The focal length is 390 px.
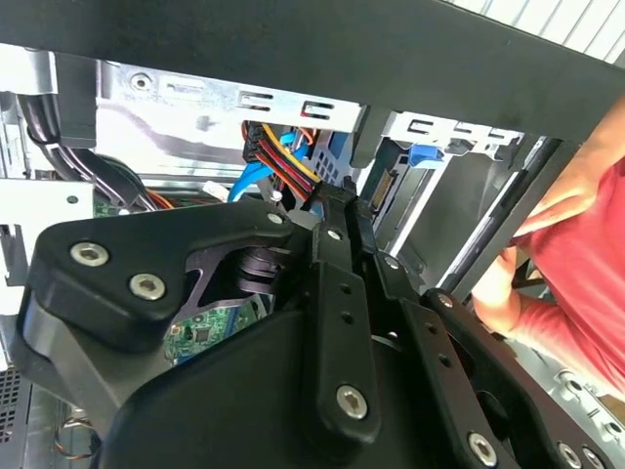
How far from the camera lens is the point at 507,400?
0.314 feet

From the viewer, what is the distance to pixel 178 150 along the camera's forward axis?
0.306 m

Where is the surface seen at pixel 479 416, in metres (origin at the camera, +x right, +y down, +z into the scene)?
(0.033, 0.036, 0.074)

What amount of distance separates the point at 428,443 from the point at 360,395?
0.018 meters

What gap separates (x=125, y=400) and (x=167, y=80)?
8.3 centimetres

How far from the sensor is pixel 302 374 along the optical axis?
0.238 ft

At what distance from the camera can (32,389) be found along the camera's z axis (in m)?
0.261

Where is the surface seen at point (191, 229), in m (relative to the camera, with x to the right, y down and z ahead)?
(-0.029, -0.001, 0.093)

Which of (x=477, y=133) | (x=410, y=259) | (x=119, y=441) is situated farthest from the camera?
(x=410, y=259)

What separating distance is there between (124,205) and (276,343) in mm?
142

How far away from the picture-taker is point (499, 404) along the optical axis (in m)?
0.098

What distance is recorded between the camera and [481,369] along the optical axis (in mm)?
104

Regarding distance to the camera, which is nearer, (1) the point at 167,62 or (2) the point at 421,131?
(1) the point at 167,62

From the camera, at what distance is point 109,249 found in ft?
0.247

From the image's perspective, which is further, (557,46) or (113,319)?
(557,46)

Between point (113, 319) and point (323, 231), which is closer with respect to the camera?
point (113, 319)

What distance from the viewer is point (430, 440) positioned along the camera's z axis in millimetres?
71

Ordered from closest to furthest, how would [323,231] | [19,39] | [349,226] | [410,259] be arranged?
[19,39] < [323,231] < [349,226] < [410,259]

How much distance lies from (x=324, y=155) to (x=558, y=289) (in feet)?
2.359

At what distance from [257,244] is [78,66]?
0.065 meters

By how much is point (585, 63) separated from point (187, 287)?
7.15 inches

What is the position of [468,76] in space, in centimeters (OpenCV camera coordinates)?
(5.8, -5.7, 14.2)

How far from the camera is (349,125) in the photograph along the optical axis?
14.2cm
